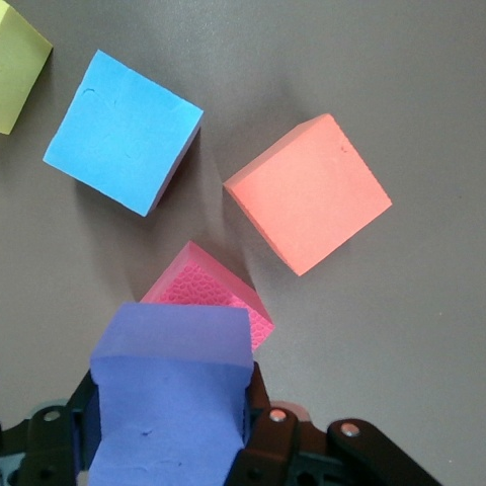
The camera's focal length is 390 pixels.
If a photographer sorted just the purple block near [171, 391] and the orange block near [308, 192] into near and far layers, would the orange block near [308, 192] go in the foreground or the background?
the background
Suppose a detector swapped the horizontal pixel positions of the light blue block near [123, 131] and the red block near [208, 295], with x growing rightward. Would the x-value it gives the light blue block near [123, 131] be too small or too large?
too large
